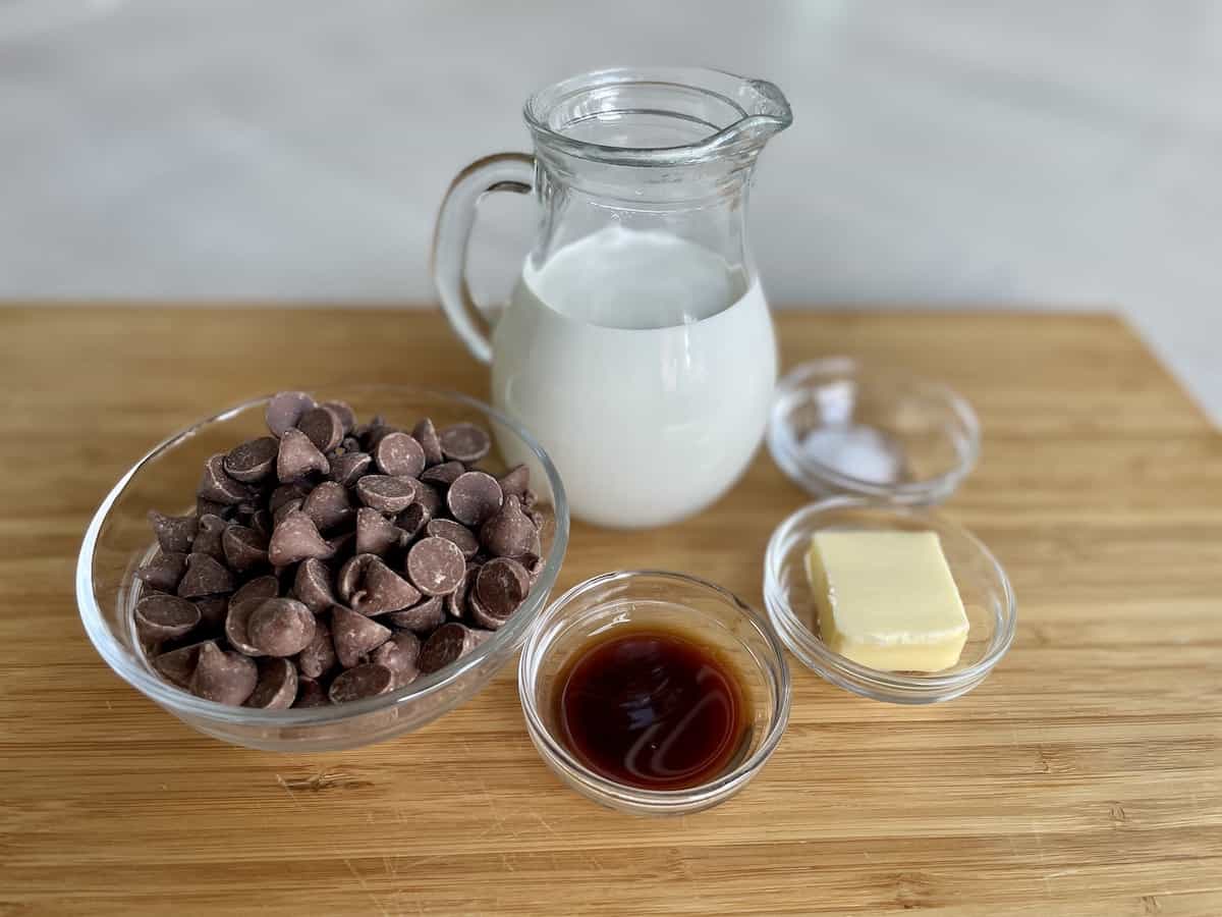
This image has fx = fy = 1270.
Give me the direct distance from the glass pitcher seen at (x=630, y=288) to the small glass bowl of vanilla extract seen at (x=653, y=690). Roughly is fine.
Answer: About 10 cm, straight-line.
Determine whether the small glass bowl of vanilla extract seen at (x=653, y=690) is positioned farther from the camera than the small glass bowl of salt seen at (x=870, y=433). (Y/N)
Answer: N
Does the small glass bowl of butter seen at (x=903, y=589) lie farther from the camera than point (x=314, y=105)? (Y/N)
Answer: N
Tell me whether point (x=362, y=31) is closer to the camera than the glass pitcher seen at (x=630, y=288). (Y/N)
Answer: N
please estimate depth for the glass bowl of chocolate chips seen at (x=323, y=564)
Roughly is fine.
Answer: 28 cm, roughly.
